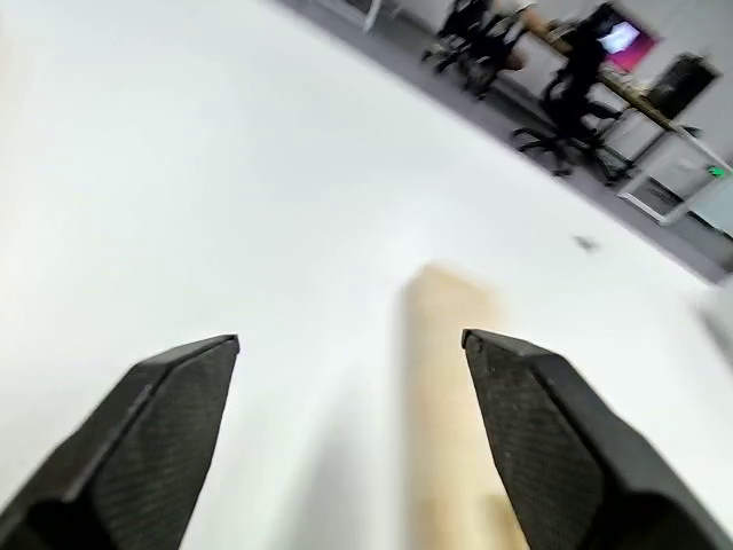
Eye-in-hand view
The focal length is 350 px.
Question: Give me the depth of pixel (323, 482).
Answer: Its depth is about 12.4 centimeters.

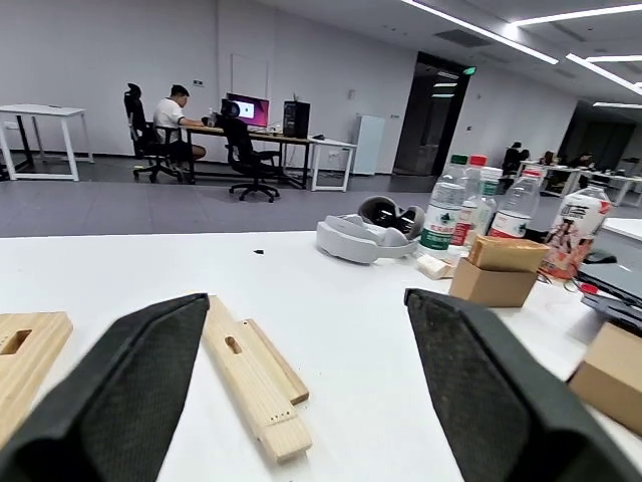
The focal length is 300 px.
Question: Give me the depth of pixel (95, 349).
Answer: Its depth is about 6.1 centimeters.

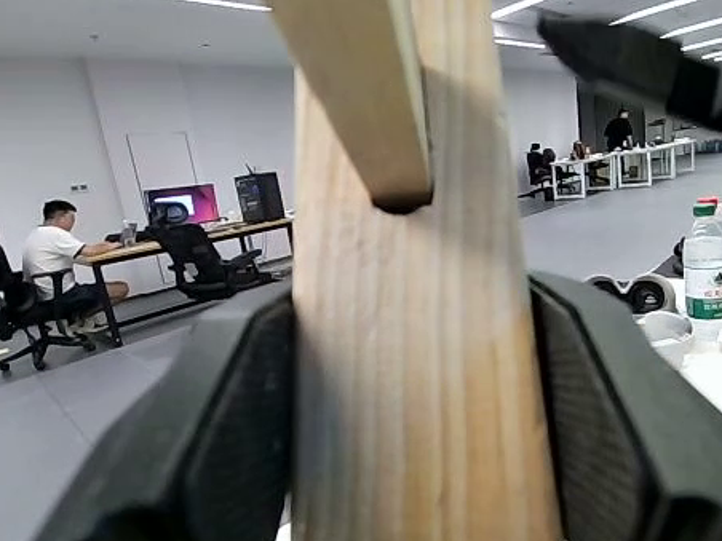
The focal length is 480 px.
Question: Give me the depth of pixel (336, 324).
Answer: Its depth is about 8.1 centimeters.

